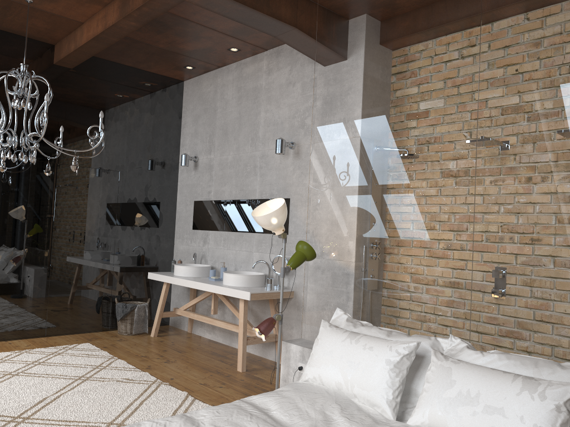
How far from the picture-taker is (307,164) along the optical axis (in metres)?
4.93

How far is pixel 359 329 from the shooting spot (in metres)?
3.13

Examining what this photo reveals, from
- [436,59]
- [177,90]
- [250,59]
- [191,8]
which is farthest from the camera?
[177,90]

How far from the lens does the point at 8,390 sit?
12.4 ft

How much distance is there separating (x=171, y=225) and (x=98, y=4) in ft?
9.86

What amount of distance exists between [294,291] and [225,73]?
9.50 feet

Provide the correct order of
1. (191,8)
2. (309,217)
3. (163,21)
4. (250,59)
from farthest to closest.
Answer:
(250,59), (163,21), (191,8), (309,217)

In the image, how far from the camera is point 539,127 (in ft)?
8.88

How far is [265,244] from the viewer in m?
5.33

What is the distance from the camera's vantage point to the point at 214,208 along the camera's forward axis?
6.08 metres

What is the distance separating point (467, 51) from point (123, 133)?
14.8 ft

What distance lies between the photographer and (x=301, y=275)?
192 inches

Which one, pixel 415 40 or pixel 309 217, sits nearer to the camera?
pixel 415 40

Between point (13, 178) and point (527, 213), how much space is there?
510 centimetres

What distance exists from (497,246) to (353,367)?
1.08 m

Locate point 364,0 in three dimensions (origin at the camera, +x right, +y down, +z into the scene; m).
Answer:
(0.60, -1.59, 3.69)

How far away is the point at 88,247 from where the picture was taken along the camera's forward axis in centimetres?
597

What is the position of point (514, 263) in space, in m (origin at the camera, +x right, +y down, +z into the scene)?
(1.28, 0.28, 2.76)

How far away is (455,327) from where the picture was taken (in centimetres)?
299

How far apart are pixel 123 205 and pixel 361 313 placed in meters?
3.86

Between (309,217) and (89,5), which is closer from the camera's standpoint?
(309,217)

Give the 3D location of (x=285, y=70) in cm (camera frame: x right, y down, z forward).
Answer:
(1, -152, 527)

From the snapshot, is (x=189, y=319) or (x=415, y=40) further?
(x=189, y=319)
